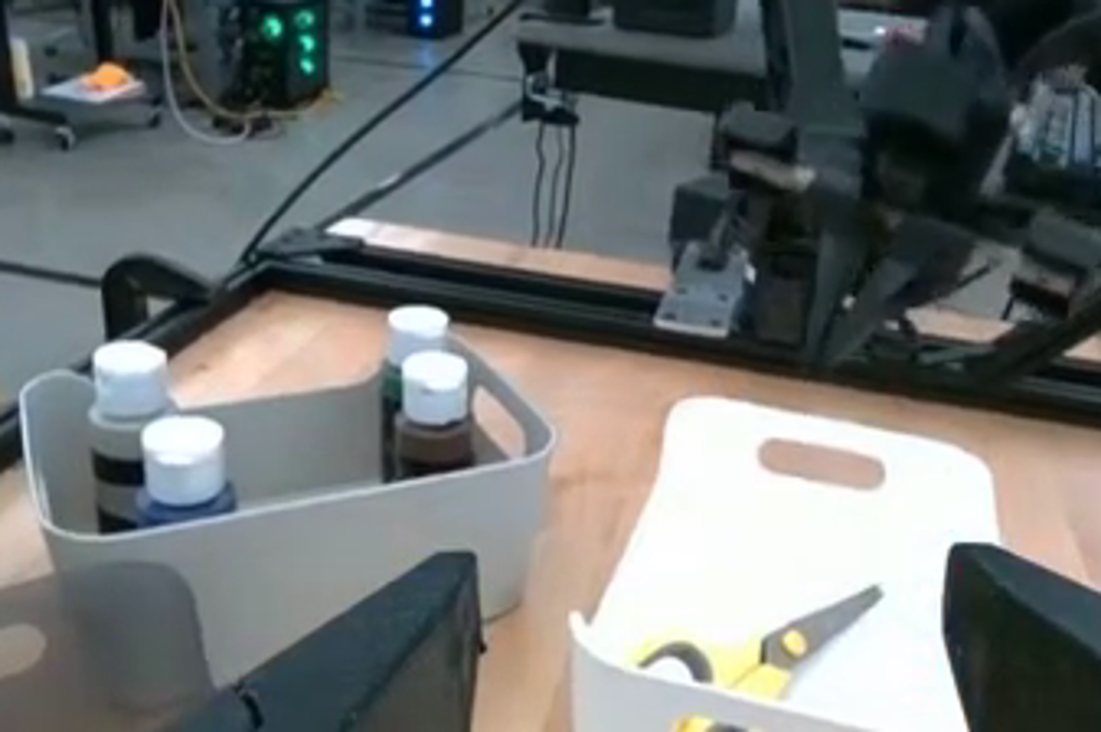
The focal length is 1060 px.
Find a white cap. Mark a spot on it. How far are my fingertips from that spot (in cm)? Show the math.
Where the fingertips would meet: at (704, 581), depth ≈ 11.0 cm
White cap: at (181, 439), depth ≈ 36.3 cm
Ahead = object depth - fingertip depth = 36.3 - 11.0 = 25.3 cm
Right of the fingertips ≈ -15.6 cm
Down from the fingertips ≈ -0.4 cm
Distance = √(ahead² + right² + down²) = √(25.3² + (-15.6)² + (-0.4)²) = 29.7 cm
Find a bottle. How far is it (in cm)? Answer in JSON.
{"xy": [129, 367], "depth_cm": 41.1}
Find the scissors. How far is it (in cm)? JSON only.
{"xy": [753, 665], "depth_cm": 40.7}
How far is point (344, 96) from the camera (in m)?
4.936
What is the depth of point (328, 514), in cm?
37.5
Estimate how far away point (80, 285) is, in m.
2.826
